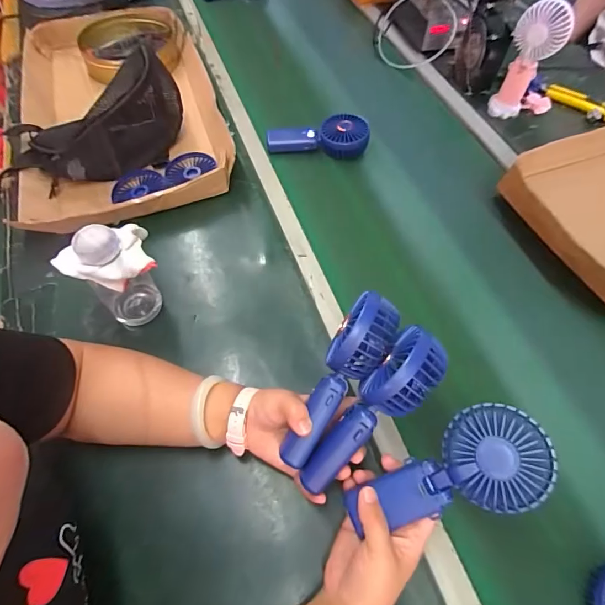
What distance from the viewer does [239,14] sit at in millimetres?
983

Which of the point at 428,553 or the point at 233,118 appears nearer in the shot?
the point at 428,553

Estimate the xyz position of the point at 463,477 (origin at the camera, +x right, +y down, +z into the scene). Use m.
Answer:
(0.134, 0.145, 0.329)

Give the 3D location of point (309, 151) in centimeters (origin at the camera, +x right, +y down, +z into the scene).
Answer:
(1.4, -27.4, 71.7)

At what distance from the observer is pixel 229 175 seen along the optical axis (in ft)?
2.067

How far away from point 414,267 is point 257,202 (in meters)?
0.277

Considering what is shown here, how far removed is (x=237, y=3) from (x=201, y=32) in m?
0.182

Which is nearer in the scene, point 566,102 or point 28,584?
point 28,584

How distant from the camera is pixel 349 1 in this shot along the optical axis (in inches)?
40.74

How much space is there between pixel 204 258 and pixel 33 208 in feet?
0.931

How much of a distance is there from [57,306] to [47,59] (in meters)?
0.594

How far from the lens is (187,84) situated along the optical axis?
2.515ft

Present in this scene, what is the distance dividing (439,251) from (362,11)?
0.732m

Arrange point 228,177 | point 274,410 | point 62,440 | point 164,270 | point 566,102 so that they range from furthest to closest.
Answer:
1. point 566,102
2. point 228,177
3. point 164,270
4. point 62,440
5. point 274,410

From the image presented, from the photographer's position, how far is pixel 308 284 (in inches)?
22.25

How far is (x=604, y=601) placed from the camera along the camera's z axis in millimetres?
360

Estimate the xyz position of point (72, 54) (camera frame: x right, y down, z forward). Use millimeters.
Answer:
(-479, -516, 823)

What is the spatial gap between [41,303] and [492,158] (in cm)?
77.7

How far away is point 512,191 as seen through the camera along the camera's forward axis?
638 mm

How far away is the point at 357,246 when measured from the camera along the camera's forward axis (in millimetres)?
676

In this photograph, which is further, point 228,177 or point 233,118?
point 233,118

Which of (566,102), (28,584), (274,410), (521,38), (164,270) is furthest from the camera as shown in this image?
(566,102)

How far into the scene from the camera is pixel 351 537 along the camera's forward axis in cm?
37.3
